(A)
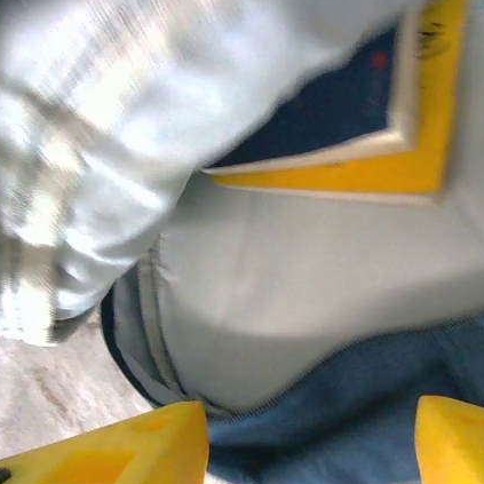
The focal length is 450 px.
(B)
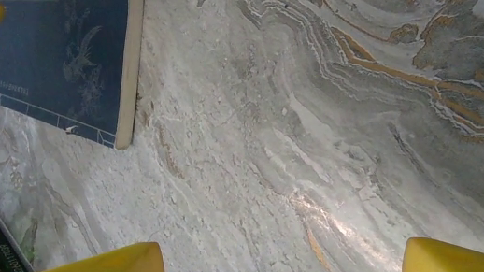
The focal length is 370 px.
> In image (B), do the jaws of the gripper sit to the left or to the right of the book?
Right.
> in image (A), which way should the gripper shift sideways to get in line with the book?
Right.
